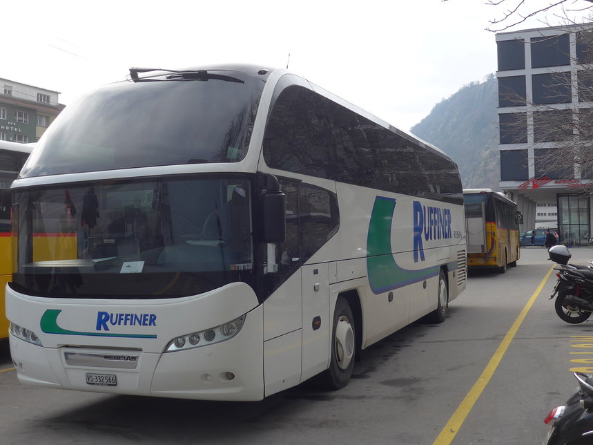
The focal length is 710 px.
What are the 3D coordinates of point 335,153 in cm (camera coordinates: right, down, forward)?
(44, -78, 804)

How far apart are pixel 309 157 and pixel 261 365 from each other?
2291mm

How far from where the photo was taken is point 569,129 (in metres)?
19.0

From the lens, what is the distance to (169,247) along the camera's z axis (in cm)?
575

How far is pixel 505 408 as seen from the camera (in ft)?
22.3

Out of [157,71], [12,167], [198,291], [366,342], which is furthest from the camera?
[12,167]

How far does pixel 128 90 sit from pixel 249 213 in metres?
1.82

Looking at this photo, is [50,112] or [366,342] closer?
[366,342]

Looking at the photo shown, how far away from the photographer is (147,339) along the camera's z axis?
18.6 feet

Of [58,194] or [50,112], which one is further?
[50,112]

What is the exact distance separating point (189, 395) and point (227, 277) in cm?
99

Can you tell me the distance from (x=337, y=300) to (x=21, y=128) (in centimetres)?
6510

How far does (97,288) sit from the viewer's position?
593cm

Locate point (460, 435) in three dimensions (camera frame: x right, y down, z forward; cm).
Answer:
(132, 172, 591)

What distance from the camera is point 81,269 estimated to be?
19.6 feet

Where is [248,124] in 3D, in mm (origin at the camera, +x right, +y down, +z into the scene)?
(-419, -847, 6101)

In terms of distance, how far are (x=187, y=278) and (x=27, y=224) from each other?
5.86 feet

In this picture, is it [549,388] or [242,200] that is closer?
[242,200]

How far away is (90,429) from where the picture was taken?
20.5 feet

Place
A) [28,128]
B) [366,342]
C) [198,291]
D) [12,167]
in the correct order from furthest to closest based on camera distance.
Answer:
[28,128] > [12,167] > [366,342] > [198,291]

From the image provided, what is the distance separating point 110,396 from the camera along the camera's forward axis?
7556 millimetres

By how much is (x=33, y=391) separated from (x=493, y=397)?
499 centimetres

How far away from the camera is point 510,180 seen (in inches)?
2422
